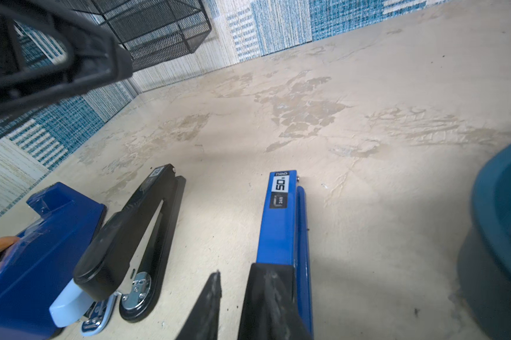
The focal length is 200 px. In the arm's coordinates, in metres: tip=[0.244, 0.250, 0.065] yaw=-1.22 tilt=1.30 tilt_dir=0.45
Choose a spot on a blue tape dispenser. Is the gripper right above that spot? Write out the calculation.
Blue tape dispenser: pixel (26, 258)
Spot straight below the gripper: (248, 293)
Offset right in the image ≈ -0.211 m
Offset up in the image ≈ 0.051 m
Image right, in the arm's axes = (cos(yaw), sin(yaw)) = (cos(-1.22), sin(-1.22)) = (0.344, -0.939)
Image up, in the arm's axes = (-sin(yaw), cos(yaw)) = (0.939, 0.344)
Move = offset right × image right + offset up × image up = -0.211 × (0.344, -0.939) + 0.051 × (0.939, 0.344) = (-0.025, 0.216) m
Goal = tip + move = (0.244, 0.250) + (-0.025, 0.216) = (0.219, 0.466) m
Distance to move = √((-0.025)² + 0.216²) = 0.217 m
Lined up (within 0.02 m)? 0.217 ≥ 0.02, so no
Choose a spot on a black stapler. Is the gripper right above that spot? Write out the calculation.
Black stapler: pixel (135, 230)
Spot straight below the gripper: (248, 293)
Offset right in the image ≈ -0.105 m
Offset up in the image ≈ 0.062 m
Image right, in the arm's axes = (cos(yaw), sin(yaw)) = (cos(-1.22), sin(-1.22)) = (0.344, -0.939)
Image up, in the arm's axes = (-sin(yaw), cos(yaw)) = (0.939, 0.344)
Move = offset right × image right + offset up × image up = -0.105 × (0.344, -0.939) + 0.062 × (0.939, 0.344) = (0.022, 0.120) m
Goal = tip + move = (0.244, 0.250) + (0.022, 0.120) = (0.266, 0.370) m
Distance to move = √(0.022² + 0.120²) = 0.122 m
Lined up (within 0.02 m)? 0.122 ≥ 0.02, so no
